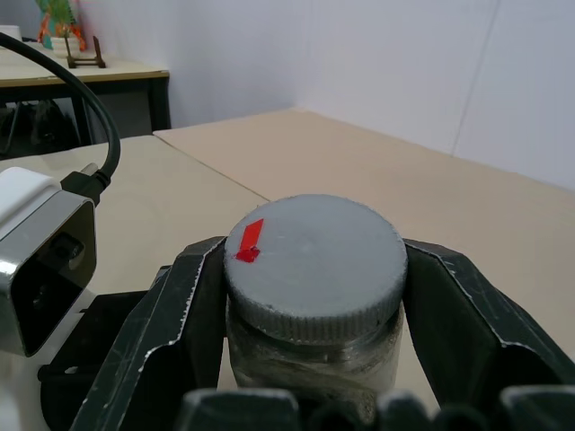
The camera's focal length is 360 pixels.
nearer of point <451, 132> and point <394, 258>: Point <394, 258>.
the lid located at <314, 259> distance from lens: 8.6 centimeters.
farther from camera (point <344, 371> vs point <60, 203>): Point <60, 203>.
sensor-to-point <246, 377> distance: 8.8 centimeters.
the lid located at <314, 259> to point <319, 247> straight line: 0.5 centimeters.
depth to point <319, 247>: 8.9 centimeters.
